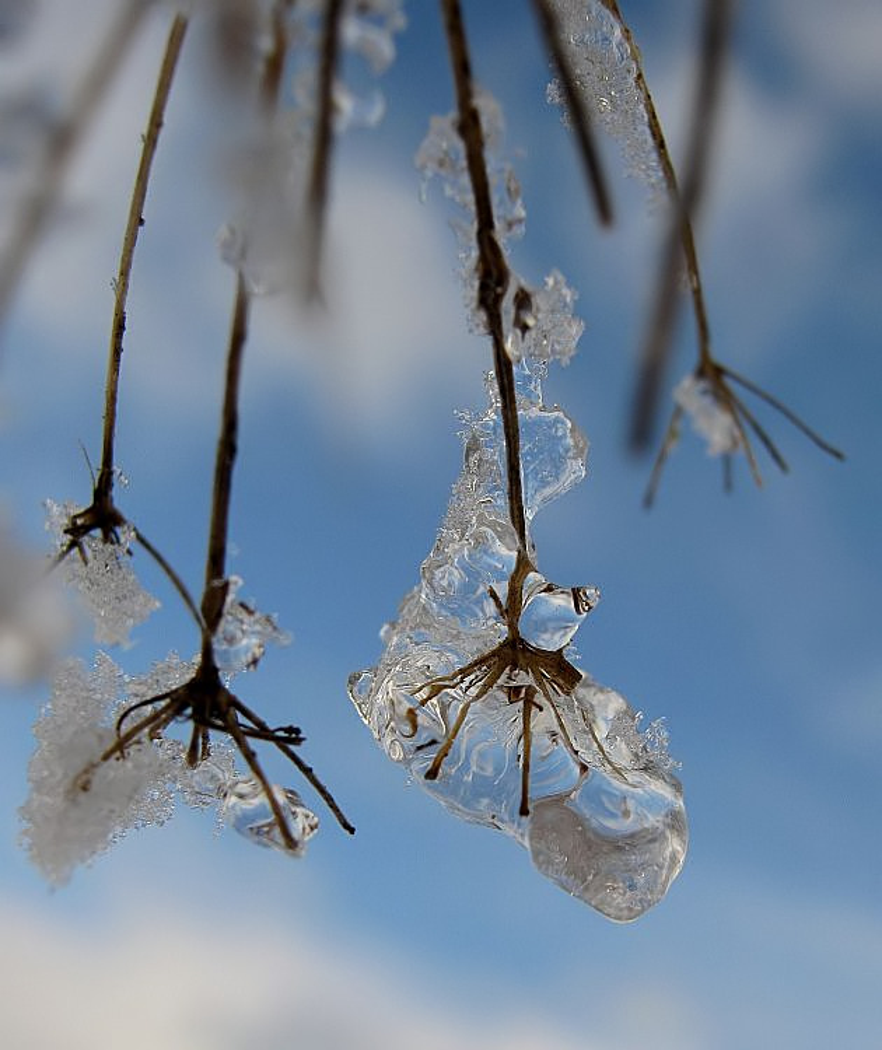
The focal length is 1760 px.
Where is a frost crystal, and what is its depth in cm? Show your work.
Position in the image: (525, 686)
Endpoints: (466, 417), (609, 917)
Size in the image = √((609 - 466)² + (917 - 417)²) = 520 px
Real size ≈ 3.1 cm
Depth = focal length × real size / size in the image = 1760 × 3.1 / 520 = 10.5 cm
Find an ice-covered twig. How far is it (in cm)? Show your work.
Position in the image: (107, 473)
Endpoints: (111, 541), (178, 16)
Size in the image = √((178 - 111)² + (541 - 16)²) = 529 px
Real size ≈ 3.0 cm
Depth = focal length × real size / size in the image = 1760 × 3.0 / 529 = 10.0 cm
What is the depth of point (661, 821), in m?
0.106
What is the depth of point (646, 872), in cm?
10.5
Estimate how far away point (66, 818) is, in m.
0.096
